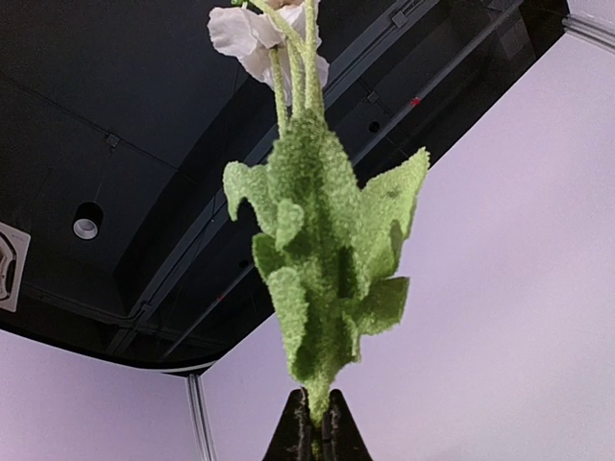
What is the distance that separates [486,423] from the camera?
33.5 centimetres

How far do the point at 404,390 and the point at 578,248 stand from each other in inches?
12.79

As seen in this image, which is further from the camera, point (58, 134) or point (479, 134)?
point (58, 134)

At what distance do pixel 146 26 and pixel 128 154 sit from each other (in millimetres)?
990

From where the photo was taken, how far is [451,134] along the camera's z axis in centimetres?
264.4

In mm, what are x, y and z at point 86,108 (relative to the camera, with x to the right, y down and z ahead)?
(-1615, -861, 1832)

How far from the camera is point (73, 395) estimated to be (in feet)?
1.685

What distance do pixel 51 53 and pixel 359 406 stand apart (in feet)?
8.315

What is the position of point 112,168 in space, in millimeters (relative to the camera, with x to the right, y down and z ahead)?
(-1578, -476, 2226)

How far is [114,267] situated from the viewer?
2857mm

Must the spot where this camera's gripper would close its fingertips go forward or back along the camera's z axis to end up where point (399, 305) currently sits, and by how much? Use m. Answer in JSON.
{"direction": "back", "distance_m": 0.019}

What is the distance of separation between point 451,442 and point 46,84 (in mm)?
2713

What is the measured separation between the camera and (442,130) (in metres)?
2.717

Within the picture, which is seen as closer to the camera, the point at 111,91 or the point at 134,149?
the point at 111,91

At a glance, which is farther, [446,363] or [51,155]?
[51,155]

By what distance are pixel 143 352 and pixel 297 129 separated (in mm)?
3954

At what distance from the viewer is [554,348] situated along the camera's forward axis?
0.313m

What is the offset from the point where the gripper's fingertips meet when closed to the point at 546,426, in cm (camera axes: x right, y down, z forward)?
(28.8, 19.1, 18.5)

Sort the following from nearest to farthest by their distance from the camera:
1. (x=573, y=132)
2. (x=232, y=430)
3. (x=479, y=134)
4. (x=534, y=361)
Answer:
(x=534, y=361), (x=573, y=132), (x=479, y=134), (x=232, y=430)

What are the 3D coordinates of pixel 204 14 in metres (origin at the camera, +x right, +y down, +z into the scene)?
(-0.708, -1.403, 1.744)

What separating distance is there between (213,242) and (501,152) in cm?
258.9

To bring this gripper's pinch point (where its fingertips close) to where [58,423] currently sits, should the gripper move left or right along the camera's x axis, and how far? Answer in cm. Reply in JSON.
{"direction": "left", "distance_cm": 52.2}

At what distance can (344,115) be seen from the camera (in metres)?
2.581

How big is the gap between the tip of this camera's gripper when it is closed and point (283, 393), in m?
0.565

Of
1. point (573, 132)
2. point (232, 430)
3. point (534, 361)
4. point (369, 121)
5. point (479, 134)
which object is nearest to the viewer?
point (534, 361)

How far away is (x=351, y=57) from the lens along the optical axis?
1.886m

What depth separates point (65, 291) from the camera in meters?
2.361
